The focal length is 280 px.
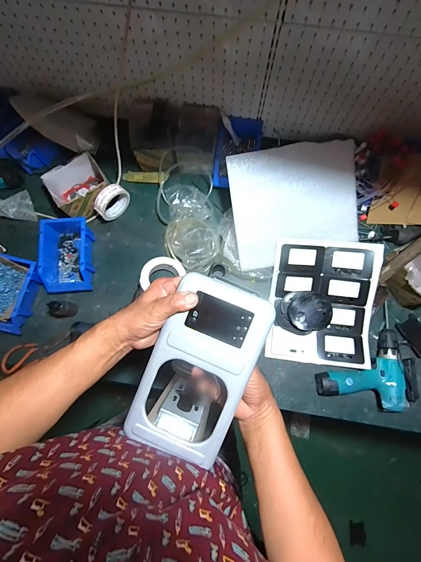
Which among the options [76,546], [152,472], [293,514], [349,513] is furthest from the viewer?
[349,513]

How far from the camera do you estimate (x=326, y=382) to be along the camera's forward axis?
66.1 centimetres

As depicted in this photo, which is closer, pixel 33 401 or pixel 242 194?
pixel 33 401

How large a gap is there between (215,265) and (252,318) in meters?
0.376

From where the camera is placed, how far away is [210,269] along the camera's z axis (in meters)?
0.749

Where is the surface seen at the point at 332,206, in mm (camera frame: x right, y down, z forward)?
(297, -181, 687)

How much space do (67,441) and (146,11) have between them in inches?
29.71

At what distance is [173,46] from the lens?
0.609 meters

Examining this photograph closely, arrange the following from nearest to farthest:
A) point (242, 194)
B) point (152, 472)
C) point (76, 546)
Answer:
point (76, 546) → point (152, 472) → point (242, 194)

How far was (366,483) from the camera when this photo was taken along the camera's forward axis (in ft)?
4.351

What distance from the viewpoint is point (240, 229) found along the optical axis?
0.702m

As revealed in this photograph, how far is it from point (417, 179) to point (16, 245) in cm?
106.3

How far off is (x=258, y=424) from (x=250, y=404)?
32 mm

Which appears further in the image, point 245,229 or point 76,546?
point 245,229

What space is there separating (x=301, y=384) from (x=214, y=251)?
40.1cm

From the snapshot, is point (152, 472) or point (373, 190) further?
point (373, 190)

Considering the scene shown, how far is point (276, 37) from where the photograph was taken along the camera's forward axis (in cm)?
55.7

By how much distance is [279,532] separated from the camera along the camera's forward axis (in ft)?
1.172

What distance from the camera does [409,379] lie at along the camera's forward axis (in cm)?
65.8

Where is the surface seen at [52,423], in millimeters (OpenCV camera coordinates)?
(-201, 181, 359)

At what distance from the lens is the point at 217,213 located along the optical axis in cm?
79.3

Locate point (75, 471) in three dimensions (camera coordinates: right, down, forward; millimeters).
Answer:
(-132, 186, 275)
